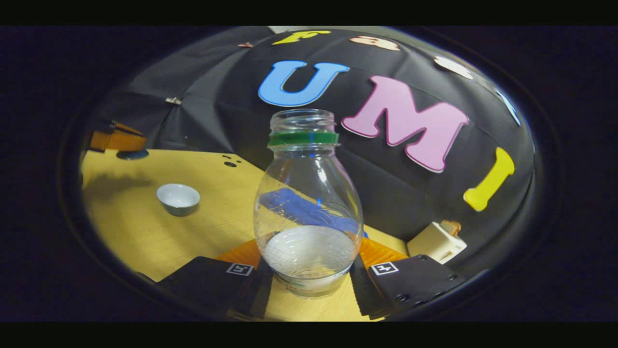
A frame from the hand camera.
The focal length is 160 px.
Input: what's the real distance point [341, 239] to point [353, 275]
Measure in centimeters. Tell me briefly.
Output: As the crow flies, point [341, 239] to point [353, 275] is 3.8 cm.
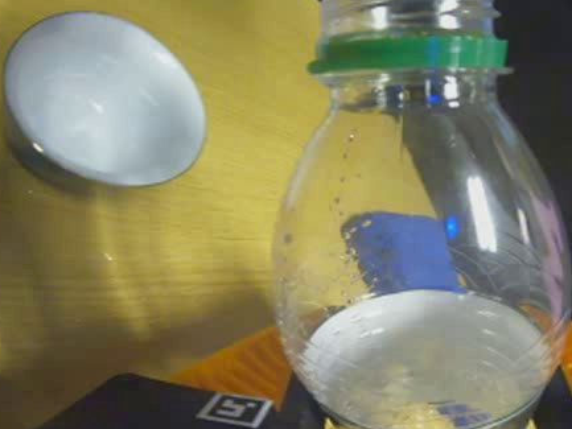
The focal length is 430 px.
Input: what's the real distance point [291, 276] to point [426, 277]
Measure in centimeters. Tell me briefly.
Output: As the crow flies, point [291, 276] to point [426, 277] is 2.8 cm.
